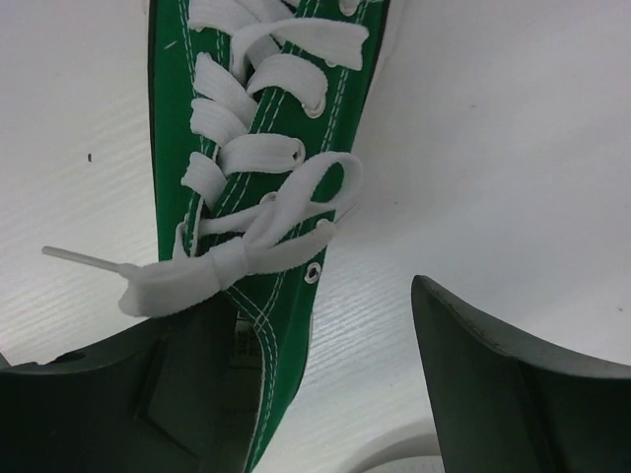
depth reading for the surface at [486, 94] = 173 mm.
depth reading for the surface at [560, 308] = 202 mm.
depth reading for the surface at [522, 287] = 198 mm.
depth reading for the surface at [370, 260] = 191 mm.
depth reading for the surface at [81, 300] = 189 mm.
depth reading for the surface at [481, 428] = 81 mm.
